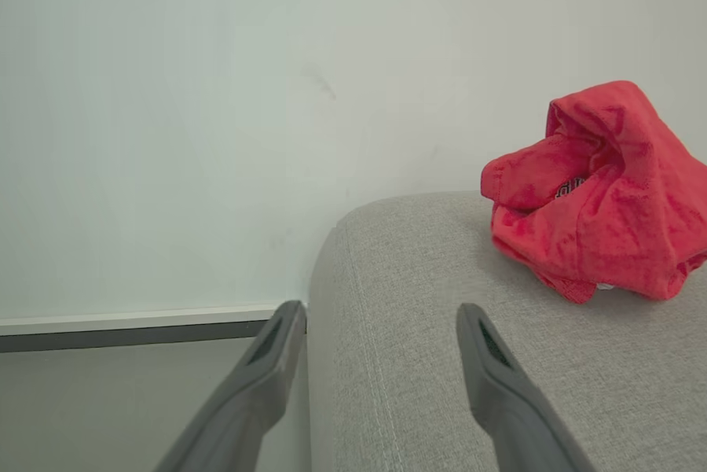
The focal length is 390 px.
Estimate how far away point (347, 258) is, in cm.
36.6
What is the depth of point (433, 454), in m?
0.201
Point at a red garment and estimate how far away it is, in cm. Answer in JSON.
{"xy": [615, 214], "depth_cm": 21.8}
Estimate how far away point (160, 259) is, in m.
0.592
